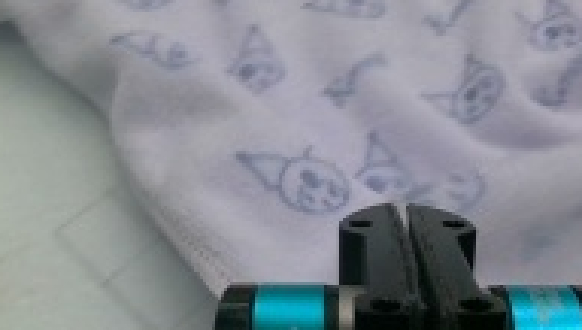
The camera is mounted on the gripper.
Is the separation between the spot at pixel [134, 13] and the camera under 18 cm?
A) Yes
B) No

B) No

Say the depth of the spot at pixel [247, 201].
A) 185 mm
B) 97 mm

A) 185 mm

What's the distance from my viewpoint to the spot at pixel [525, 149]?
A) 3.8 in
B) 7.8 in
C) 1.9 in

B) 7.8 in

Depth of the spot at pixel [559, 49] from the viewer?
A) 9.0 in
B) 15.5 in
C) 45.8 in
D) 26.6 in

A) 9.0 in

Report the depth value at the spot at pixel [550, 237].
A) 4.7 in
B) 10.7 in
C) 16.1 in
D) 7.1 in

D) 7.1 in

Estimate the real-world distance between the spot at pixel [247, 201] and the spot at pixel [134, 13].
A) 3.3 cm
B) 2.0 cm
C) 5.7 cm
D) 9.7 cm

D) 9.7 cm

